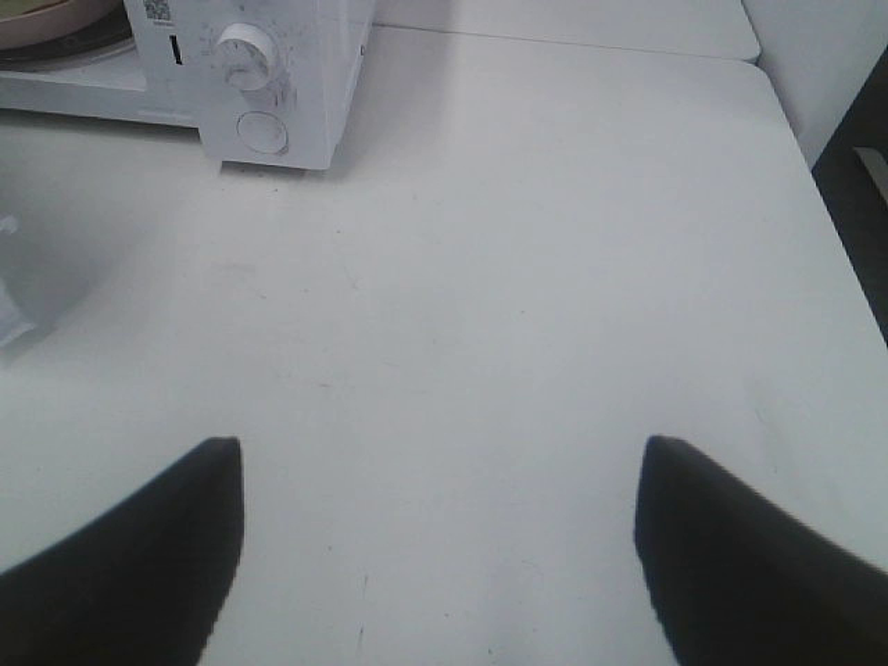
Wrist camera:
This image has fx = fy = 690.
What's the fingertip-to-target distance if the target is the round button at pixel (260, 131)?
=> Approximately 424 mm.
